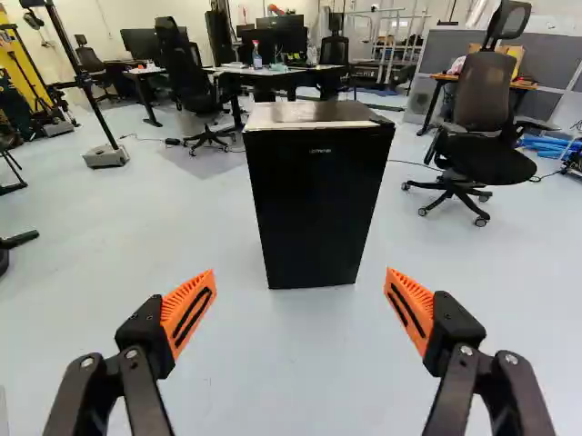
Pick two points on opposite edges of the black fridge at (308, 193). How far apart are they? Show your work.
Physical size ≈ 44.7 cm
Edges: (254, 197), (379, 189)
Size in pixels = √((379 - 254)² + (197 - 189)²) = 125 px
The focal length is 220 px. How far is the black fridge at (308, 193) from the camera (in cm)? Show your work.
Depth = focal length × physical size / size in pixels = 220 × 44.7 / 125 = 78.7 cm
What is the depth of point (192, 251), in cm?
133.7
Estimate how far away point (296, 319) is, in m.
0.994
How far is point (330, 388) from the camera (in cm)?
79.3
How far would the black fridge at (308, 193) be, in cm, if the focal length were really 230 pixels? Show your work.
Depth = focal length × physical size / size in pixels = 230 × 44.7 / 125 = 82.2 cm
